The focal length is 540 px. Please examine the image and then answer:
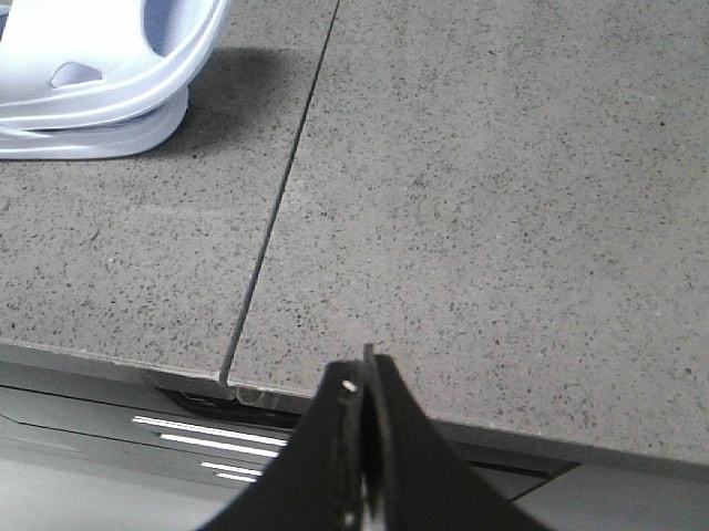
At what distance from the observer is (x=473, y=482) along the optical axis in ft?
0.230

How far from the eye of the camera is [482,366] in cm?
28.1

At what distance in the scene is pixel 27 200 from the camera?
347mm

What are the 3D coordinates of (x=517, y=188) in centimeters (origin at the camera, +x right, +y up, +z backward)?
(10.4, 4.0, -33.9)

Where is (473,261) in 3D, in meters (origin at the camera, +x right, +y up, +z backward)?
(0.070, -0.005, -0.313)

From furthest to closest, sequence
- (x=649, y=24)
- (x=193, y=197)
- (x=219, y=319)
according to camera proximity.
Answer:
1. (x=649, y=24)
2. (x=193, y=197)
3. (x=219, y=319)

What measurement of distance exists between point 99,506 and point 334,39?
959 millimetres

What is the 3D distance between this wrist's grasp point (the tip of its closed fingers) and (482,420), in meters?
0.170

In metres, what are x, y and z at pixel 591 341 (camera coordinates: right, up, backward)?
(0.125, -0.046, -0.287)

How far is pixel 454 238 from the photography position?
1.056ft

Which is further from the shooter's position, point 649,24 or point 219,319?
point 649,24

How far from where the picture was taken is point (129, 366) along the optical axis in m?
0.290

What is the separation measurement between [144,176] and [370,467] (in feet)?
0.994

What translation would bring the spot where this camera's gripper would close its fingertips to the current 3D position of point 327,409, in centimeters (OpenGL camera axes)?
(-0.7, 0.6, 2.6)

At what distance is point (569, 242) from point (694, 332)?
0.077 m

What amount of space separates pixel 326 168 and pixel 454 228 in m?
0.091

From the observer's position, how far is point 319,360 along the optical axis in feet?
0.937

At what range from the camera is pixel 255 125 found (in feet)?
1.225

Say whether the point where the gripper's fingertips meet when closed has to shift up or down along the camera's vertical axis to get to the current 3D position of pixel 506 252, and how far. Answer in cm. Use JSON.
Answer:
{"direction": "up", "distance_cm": 3.2}

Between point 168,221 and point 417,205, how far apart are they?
0.152 metres

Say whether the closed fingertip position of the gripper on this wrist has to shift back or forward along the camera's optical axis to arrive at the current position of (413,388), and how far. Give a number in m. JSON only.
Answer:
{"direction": "forward", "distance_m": 0.160}

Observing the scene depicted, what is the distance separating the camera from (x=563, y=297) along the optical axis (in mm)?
300

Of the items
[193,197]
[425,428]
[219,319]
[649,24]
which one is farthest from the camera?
[649,24]

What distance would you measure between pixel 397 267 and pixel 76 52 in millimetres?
215

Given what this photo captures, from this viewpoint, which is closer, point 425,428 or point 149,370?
point 425,428

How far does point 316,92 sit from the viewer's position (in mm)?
388

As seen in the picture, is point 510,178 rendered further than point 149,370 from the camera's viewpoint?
Yes
